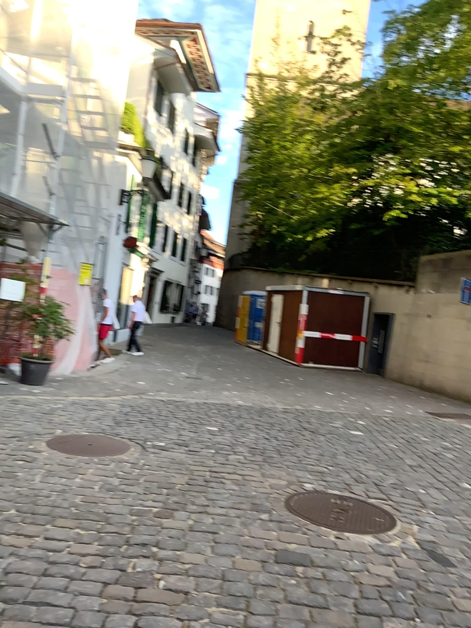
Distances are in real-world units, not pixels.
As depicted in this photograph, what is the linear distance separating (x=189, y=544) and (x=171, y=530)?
20 centimetres

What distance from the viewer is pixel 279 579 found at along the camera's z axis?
2588 mm

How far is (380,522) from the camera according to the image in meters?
3.40

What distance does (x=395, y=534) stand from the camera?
3305mm

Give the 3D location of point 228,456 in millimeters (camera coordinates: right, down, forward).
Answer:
(-57, 1322, 4641)

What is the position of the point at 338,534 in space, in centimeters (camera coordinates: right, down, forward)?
(64, 140, 322)

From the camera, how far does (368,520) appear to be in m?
3.42

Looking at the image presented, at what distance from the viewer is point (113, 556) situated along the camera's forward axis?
2650 mm

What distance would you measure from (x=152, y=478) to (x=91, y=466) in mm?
502

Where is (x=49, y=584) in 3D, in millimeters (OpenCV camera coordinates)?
(-837, 1248, 2361)

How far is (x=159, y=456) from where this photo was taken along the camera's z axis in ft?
14.5

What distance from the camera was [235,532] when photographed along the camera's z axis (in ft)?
10.1

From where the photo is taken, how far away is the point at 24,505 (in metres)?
3.18

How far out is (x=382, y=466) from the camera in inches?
191
